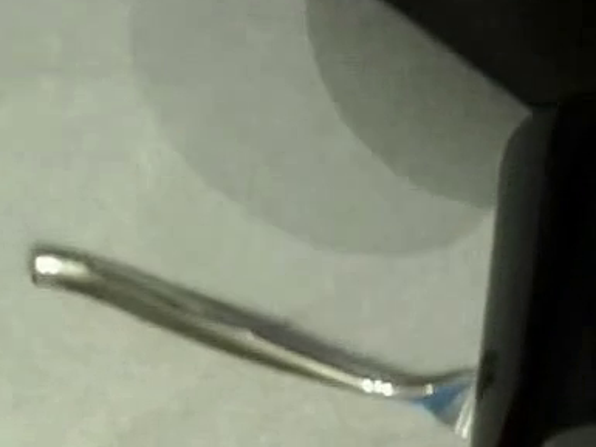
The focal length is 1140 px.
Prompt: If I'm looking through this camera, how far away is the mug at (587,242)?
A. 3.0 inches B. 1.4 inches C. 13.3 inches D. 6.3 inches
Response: D.

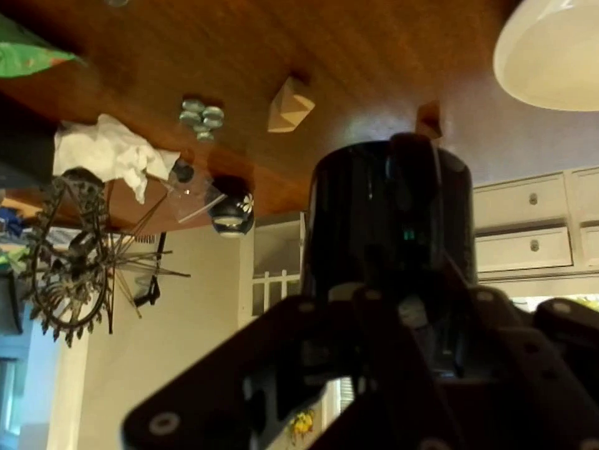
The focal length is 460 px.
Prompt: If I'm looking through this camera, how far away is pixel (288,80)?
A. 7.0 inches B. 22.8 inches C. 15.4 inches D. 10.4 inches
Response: C.

